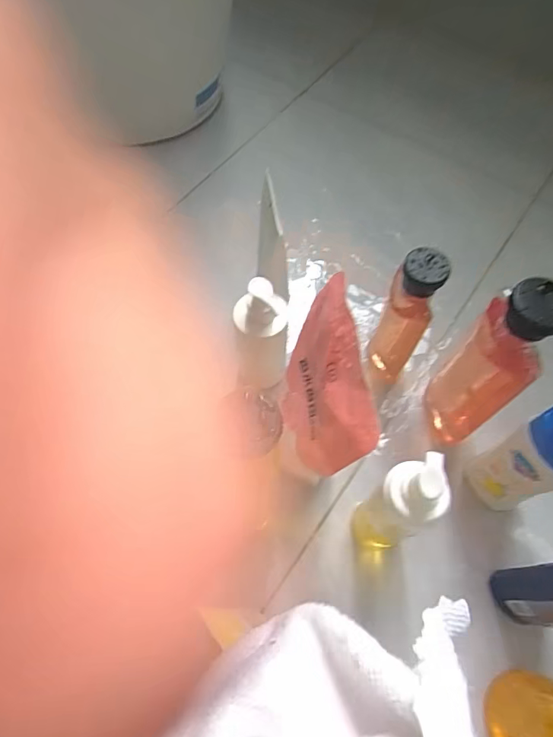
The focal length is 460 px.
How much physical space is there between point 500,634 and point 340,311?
1.105 ft

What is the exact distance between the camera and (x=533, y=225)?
613mm

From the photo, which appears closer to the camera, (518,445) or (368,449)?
(368,449)

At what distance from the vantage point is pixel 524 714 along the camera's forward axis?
0.35 m

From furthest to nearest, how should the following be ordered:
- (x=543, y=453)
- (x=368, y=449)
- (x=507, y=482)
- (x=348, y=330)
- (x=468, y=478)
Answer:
(x=468, y=478) > (x=507, y=482) > (x=543, y=453) > (x=348, y=330) > (x=368, y=449)

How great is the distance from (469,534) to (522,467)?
11.2cm

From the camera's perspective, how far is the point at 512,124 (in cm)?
73.8

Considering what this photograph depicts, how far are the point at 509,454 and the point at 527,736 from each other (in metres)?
0.20

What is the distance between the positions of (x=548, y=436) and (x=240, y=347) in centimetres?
28.0

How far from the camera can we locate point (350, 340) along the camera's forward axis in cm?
31.5

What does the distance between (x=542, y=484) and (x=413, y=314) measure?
0.577ft

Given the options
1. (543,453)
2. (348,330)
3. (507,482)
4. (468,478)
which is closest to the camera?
(348,330)

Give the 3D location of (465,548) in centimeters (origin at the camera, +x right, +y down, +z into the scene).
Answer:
(18.4, 17.6, 44.5)

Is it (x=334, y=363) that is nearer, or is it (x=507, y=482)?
(x=334, y=363)

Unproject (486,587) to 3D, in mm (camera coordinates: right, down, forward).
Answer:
(198, 206, 429)

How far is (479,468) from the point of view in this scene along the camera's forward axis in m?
0.44

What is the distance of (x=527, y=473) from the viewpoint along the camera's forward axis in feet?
1.23

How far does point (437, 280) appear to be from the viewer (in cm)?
38.1

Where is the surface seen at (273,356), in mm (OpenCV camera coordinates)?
(-3, -12, 459)

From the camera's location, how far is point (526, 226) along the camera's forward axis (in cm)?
61.2

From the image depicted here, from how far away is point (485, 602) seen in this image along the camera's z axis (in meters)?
0.42

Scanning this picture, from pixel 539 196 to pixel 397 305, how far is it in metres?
0.37

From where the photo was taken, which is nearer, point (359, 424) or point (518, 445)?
point (359, 424)
